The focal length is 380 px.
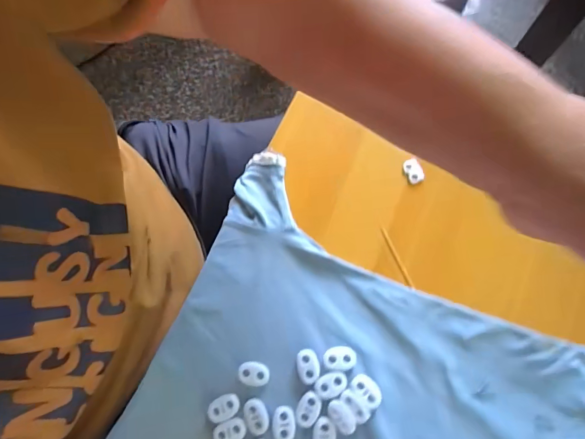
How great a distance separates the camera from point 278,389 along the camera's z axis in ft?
0.86

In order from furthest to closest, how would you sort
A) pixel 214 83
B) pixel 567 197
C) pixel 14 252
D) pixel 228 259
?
pixel 214 83 → pixel 228 259 → pixel 14 252 → pixel 567 197

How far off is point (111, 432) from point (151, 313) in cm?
8.6

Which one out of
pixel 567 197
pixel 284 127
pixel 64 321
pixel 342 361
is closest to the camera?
pixel 567 197

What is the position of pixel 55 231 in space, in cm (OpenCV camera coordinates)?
(-12.2, 0.6, 19.4)

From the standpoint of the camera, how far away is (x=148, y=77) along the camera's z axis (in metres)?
0.99

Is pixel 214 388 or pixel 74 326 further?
pixel 214 388

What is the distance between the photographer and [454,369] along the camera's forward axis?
0.862 ft

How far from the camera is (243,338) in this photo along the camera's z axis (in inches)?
10.84

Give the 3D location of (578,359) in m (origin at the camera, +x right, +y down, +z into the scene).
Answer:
(0.196, 0.096, 0.258)

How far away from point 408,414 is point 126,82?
40.03 inches

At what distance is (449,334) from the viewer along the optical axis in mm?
268

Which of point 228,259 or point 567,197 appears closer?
point 567,197

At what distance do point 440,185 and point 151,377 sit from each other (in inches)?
10.43

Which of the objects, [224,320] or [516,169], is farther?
[224,320]

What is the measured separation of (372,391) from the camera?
0.26 metres

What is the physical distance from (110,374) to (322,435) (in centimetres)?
15.7

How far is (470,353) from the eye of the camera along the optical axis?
26.5cm

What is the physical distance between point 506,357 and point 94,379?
0.27 m

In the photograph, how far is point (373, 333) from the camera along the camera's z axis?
0.27 metres

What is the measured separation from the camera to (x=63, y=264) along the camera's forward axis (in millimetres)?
204

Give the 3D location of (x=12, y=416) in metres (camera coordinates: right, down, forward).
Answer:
(-0.142, 0.100, 0.191)

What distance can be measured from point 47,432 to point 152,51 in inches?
39.87
